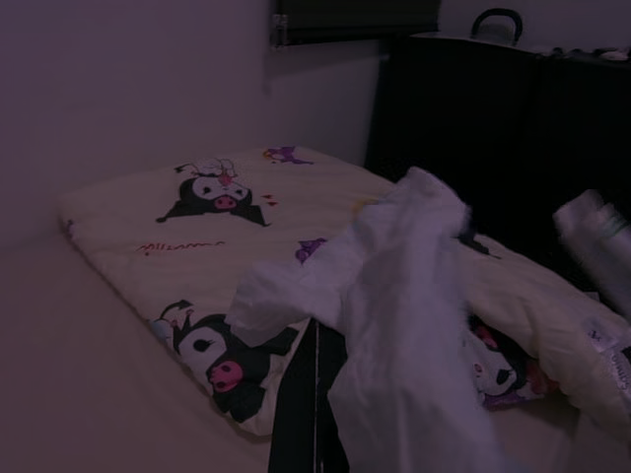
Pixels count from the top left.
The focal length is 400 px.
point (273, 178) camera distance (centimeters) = 98
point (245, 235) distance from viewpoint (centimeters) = 80
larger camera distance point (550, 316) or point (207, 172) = point (207, 172)
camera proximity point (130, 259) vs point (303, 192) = point (130, 259)
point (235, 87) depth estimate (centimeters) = 100
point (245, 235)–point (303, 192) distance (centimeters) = 21
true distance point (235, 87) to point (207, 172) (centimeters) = 24
